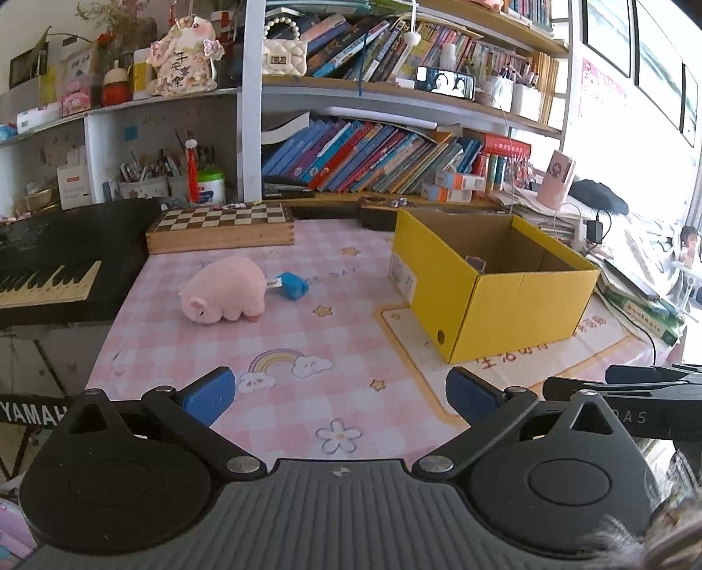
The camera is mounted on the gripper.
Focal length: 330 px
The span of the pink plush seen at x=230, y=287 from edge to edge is 7.0 centimetres.
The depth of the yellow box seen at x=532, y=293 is 31.9 centimetres.
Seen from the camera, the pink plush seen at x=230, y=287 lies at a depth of 35.8 centimetres.
